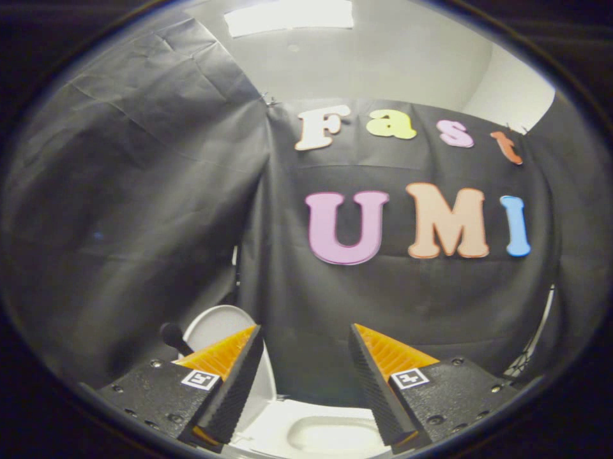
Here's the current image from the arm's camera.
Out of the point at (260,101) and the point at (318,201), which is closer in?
The point at (318,201).
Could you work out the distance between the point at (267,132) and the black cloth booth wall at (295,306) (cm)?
106.2 cm.
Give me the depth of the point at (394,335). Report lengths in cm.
52.0 cm.
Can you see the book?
Nope.
